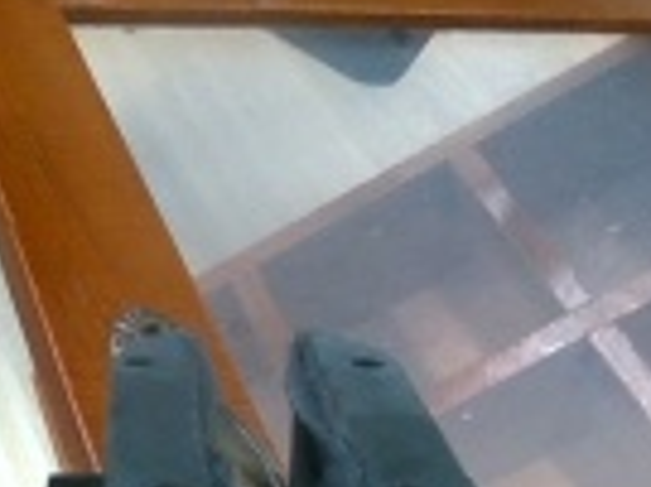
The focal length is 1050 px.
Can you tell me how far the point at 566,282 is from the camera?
0.682ft

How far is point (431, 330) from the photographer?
185 millimetres

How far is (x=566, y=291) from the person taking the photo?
0.206 m

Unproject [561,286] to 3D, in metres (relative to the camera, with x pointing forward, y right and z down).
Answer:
(0.206, 0.043, 0.009)

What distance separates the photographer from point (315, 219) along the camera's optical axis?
0.646 ft

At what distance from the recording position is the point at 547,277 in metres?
0.207

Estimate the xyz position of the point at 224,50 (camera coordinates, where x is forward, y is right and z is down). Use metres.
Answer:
(0.226, -0.022, -0.040)

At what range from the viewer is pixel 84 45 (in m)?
0.211

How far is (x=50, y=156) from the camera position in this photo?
180 millimetres

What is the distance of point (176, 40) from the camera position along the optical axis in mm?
223

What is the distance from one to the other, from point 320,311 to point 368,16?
92 millimetres

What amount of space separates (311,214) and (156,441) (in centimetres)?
11.4

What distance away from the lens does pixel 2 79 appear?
7.52 inches

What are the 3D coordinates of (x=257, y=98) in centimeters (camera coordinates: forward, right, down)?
(21.7, -1.4, -2.9)
